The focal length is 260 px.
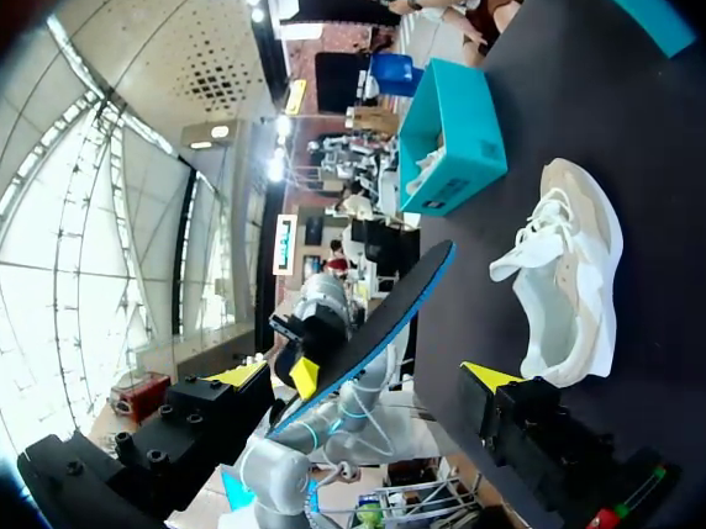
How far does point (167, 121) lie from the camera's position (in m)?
4.34

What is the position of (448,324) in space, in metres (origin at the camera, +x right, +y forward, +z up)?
(0.272, 0.692, -0.172)

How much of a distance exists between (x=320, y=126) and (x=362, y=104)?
1.17m

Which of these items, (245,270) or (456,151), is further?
(245,270)

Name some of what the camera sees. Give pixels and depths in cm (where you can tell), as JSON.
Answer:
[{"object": "shoe", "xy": [570, 284], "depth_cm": 18.5}, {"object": "insole", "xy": [379, 327]}]

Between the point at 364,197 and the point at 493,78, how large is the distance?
4821 mm

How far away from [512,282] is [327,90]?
6582mm

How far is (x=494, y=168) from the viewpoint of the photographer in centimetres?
42.6

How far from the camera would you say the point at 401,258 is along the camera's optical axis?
1899 millimetres

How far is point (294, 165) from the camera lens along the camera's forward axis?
638.6 cm

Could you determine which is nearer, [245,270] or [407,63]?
[407,63]

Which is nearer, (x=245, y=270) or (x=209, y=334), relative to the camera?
(x=209, y=334)

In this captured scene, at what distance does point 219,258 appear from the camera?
6.36 metres

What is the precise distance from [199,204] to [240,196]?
1130mm

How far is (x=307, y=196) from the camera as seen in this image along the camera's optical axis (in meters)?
6.88

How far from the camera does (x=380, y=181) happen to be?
81.91 inches

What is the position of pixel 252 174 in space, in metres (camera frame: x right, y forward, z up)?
(-2.662, 6.211, 2.378)

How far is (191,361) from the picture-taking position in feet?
16.97
